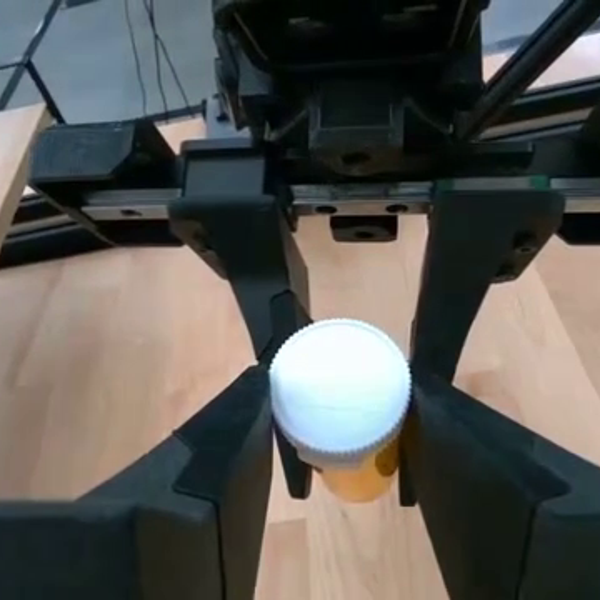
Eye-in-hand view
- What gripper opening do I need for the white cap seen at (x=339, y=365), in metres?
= 0.024
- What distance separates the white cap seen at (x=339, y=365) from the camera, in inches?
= 3.8
